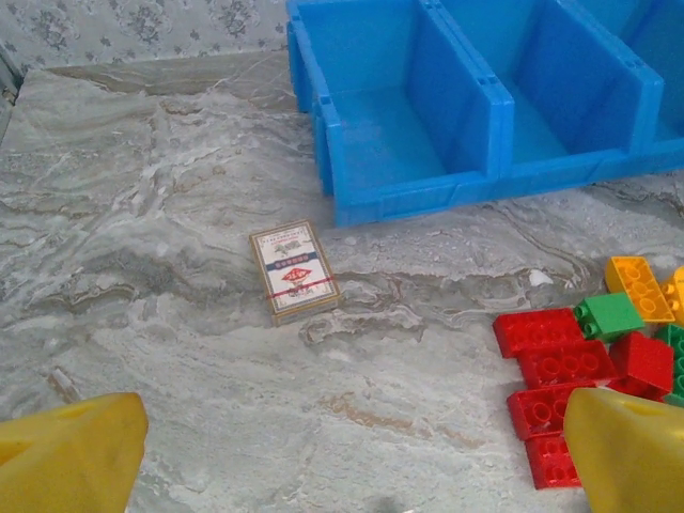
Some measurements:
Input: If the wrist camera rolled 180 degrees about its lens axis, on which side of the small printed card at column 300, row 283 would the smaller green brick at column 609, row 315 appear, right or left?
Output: left
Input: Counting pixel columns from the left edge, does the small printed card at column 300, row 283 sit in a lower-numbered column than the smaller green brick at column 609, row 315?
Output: yes
